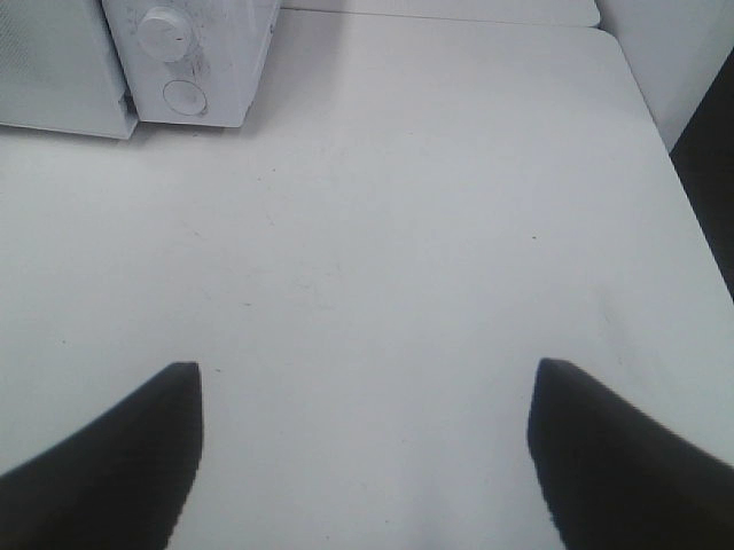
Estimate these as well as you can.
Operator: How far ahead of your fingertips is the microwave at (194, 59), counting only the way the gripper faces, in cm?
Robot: roughly 39.2 cm
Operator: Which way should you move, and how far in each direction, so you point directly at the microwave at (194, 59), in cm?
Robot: left: 13.1 cm, up: 5.2 cm
